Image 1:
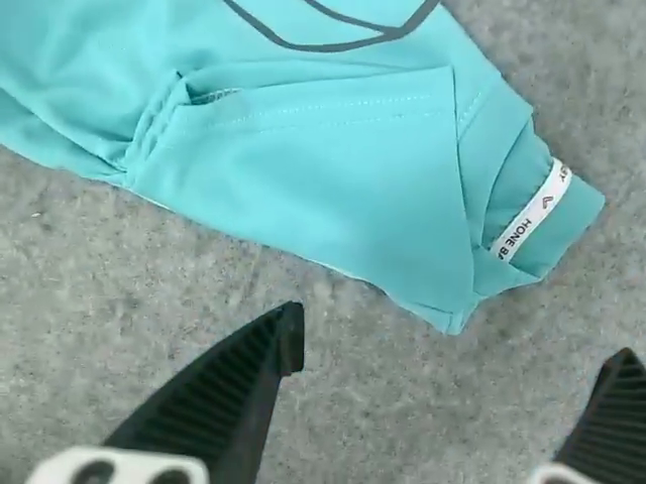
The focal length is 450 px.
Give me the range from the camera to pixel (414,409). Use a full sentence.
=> In this image, the depth of pixel (414,409) is roughly 235 mm.
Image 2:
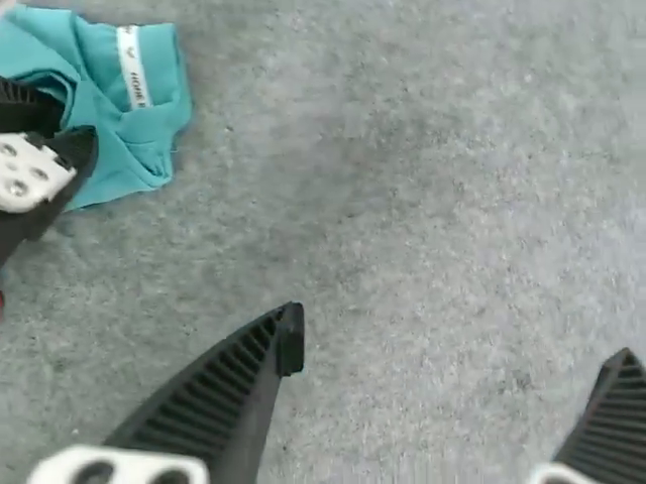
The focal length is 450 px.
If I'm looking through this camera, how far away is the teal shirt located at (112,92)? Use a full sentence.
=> The teal shirt located at (112,92) is at a depth of 239 mm.
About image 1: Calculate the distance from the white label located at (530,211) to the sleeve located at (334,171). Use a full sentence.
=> distance from the white label located at (530,211) to the sleeve located at (334,171) is roughly 85 mm
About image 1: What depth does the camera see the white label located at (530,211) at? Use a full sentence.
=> Seen from the camera, the white label located at (530,211) lies at a depth of 193 mm.
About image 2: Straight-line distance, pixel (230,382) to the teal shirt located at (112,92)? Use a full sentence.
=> The actual distance between pixel (230,382) and the teal shirt located at (112,92) is close to 201 mm.
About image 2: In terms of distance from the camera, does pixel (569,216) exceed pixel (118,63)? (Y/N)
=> Y
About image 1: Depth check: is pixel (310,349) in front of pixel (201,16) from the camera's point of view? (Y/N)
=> N
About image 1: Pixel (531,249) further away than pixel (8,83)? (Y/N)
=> Y
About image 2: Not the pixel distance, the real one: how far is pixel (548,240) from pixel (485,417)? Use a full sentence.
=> distance from pixel (548,240) to pixel (485,417) is roughly 135 mm
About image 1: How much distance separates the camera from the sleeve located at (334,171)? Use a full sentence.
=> The range from the camera to the sleeve located at (334,171) is 186 mm.
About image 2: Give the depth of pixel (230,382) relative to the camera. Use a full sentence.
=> As far as I can tell, pixel (230,382) is 98 mm from the camera.
